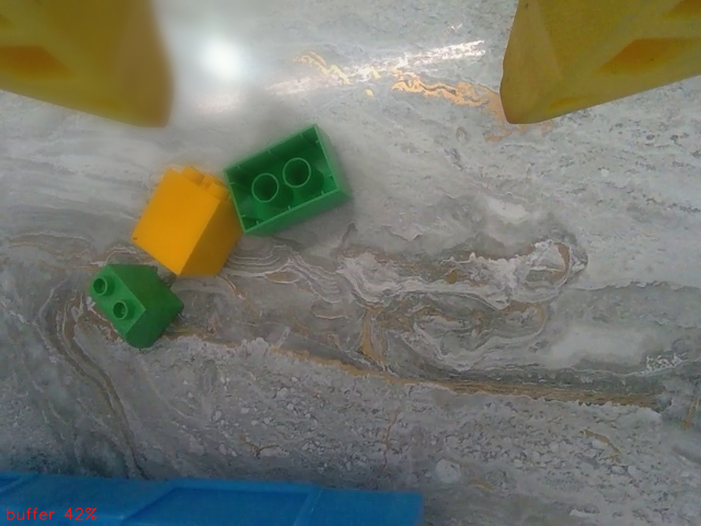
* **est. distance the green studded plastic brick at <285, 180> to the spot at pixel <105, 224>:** 121 millimeters
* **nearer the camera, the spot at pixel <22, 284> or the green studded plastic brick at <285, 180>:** The green studded plastic brick at <285, 180>
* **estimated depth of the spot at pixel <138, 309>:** 198 millimeters
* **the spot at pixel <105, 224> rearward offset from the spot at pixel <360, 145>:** 38 millimeters
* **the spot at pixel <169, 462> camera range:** 223 millimeters
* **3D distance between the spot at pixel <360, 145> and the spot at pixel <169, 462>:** 189 millimeters
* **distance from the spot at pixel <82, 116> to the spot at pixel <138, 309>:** 130 millimeters
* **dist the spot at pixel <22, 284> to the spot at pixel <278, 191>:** 183 millimeters
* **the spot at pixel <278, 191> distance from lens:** 188 millimeters
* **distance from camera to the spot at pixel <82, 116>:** 246 millimeters
